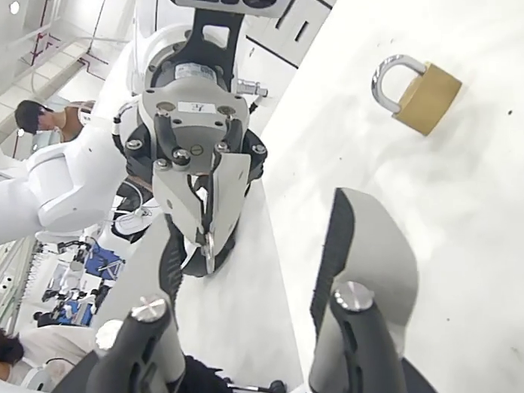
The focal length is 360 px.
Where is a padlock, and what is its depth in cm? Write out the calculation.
Position in the image: (430, 95)
Endpoints: (395, 118), (427, 63)
Size in the image = sqrt((427 - 395)^2 + (118 - 63)^2) = 64 px
Real size ≈ 4.3 cm
Distance from the camera = focal length * real size / size in the image = 360 * 4.3 / 64 = 24.2 cm
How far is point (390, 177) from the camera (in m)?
0.286
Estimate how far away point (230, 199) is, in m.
0.190
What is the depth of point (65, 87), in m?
5.814
